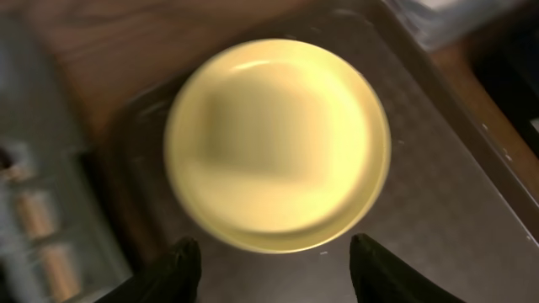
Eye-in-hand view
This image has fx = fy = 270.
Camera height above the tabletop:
240 millimetres
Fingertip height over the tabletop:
140 millimetres
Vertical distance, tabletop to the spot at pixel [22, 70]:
24 millimetres
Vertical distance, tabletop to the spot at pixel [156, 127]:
0 millimetres
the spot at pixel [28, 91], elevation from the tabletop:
20 millimetres
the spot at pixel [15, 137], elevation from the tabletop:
17 millimetres
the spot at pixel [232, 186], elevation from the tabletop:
0 millimetres
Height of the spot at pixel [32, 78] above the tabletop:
16 millimetres
